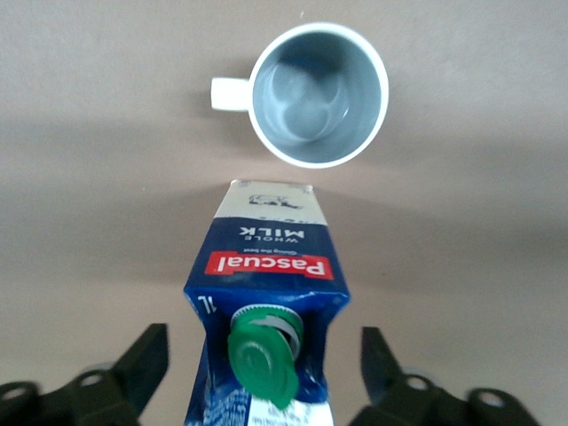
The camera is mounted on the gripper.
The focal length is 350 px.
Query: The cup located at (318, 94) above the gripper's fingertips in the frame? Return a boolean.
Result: True.
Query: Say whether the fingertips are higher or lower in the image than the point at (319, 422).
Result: Higher.
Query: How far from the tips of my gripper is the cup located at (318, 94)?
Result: Approximately 0.213 m.
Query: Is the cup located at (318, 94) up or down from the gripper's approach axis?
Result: Up.
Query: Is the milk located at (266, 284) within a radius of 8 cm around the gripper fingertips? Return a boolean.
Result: true
